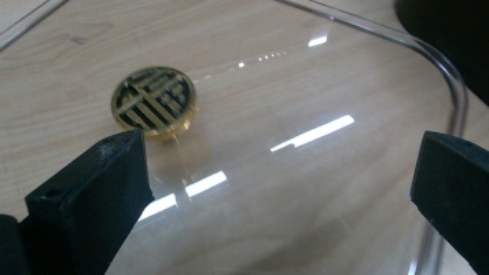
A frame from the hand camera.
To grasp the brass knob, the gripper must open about 3 centimetres.
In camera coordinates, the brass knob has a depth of 12 centimetres.
